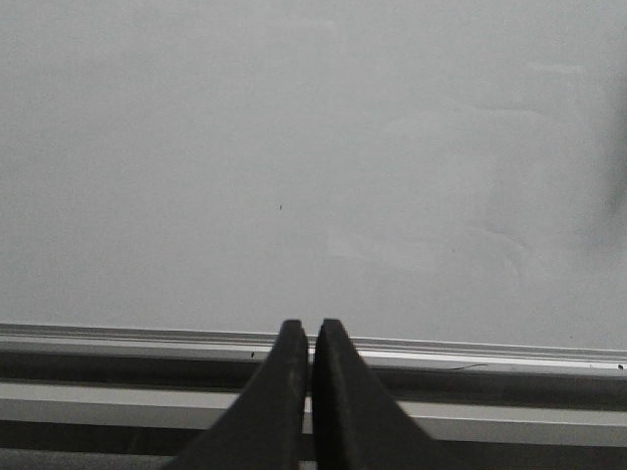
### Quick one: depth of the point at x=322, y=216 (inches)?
11.1 inches.

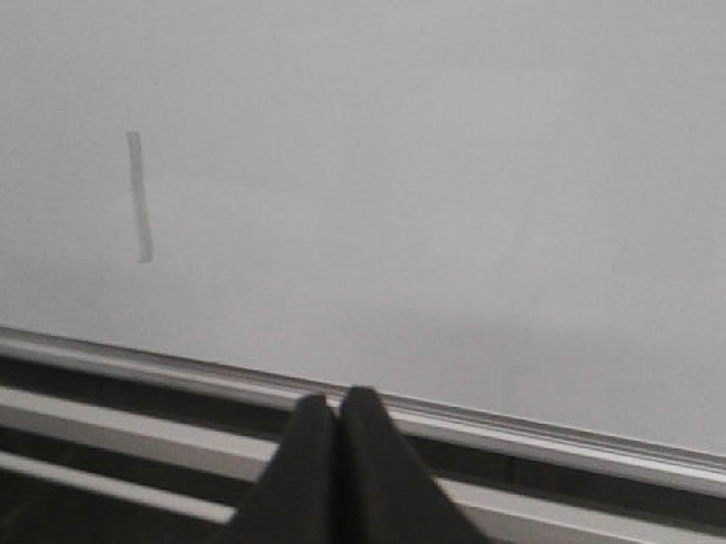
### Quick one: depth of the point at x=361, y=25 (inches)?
11.4 inches.

